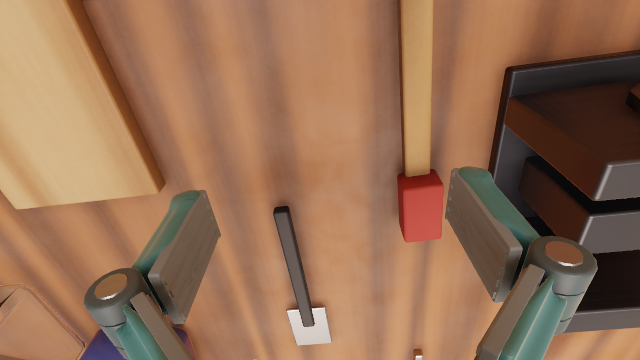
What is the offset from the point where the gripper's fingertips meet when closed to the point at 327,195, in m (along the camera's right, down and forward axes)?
(0.001, 0.000, 0.068)

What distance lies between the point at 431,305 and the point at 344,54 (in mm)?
207

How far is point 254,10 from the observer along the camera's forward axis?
0.484 feet

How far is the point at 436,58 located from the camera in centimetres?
15.9

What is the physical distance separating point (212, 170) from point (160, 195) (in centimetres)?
4.0

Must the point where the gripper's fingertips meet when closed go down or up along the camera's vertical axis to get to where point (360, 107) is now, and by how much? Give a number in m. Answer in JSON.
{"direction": "up", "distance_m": 0.047}

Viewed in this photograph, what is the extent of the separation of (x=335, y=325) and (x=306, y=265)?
0.08m

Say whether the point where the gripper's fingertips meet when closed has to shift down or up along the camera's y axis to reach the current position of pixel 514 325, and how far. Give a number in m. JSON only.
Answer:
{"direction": "down", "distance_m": 0.023}

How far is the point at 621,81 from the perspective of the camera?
0.16 meters

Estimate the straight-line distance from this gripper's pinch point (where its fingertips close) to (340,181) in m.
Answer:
0.06

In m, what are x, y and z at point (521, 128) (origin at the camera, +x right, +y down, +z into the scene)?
(0.093, -0.024, 0.152)

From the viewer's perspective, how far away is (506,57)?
0.520 feet

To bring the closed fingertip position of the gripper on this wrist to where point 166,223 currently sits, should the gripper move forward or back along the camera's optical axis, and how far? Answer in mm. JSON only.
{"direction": "back", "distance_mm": 22}

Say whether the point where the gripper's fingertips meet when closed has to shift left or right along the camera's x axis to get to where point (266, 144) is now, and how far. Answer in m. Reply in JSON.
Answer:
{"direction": "left", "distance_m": 0.034}

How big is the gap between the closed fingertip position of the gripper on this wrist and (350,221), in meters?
0.08

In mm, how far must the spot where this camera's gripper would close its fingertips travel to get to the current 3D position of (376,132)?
63

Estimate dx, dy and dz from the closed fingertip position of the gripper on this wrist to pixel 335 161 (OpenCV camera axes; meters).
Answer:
(0.005, -0.020, 0.054)

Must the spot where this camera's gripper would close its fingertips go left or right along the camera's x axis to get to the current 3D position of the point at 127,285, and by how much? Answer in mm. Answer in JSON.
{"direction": "left", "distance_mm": 57}

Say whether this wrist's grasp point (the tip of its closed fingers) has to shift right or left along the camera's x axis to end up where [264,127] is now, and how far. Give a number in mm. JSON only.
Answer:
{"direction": "left", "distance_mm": 34}

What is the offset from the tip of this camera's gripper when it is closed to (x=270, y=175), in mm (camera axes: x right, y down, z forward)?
(-33, -12, 60)
